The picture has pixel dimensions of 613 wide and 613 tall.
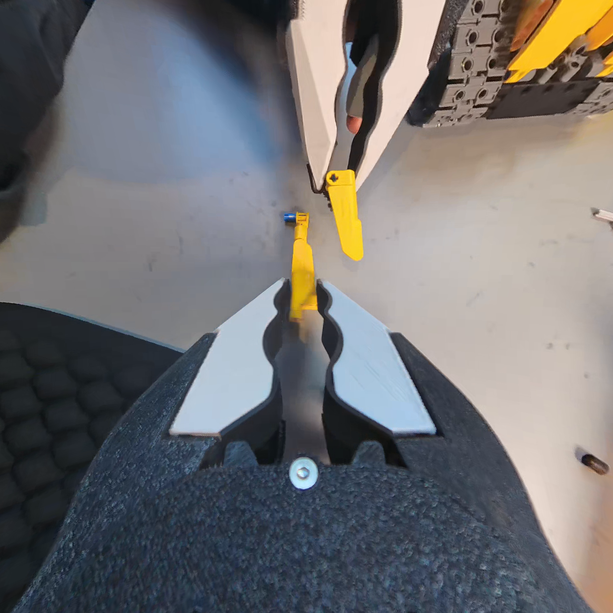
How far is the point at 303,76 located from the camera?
0.11 metres

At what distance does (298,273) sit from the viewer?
144 mm

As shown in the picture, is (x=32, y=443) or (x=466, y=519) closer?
(x=466, y=519)

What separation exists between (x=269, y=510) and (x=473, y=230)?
0.20 metres

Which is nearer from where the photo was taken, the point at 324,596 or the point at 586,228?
the point at 324,596

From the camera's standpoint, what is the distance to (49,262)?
0.15 m

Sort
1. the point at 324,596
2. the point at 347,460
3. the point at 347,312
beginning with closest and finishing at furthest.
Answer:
the point at 324,596, the point at 347,312, the point at 347,460

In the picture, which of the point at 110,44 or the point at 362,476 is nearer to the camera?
the point at 362,476

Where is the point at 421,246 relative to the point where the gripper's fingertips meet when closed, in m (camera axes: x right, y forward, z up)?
(0.077, 0.020, 0.026)

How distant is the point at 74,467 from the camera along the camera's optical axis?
0.11 meters

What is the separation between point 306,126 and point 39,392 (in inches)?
6.89

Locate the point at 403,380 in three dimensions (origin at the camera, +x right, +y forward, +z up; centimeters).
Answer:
(2.9, 7.6, -2.2)

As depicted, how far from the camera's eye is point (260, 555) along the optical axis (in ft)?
0.14

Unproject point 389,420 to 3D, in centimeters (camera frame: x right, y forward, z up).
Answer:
(2.1, 6.5, -2.9)

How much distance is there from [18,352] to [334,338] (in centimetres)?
14.8

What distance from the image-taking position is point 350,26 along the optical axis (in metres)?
0.15

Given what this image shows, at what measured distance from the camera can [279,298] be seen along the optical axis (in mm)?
117

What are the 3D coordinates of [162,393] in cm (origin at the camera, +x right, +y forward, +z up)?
(-4.0, 7.2, -2.4)

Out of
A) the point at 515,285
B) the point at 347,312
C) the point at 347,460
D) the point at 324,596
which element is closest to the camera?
the point at 324,596

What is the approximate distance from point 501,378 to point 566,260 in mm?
100

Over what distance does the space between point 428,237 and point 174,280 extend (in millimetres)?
167

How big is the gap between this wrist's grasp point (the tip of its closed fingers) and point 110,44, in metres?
0.23

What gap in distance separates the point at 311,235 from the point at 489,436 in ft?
0.45

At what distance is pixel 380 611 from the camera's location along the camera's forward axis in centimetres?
3.7

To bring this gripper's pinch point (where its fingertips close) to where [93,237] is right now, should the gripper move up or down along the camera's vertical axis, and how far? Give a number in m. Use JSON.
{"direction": "up", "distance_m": 0.028}

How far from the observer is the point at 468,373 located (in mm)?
156

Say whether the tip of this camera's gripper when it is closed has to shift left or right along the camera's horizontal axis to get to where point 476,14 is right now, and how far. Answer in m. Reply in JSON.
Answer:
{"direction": "right", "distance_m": 0.093}
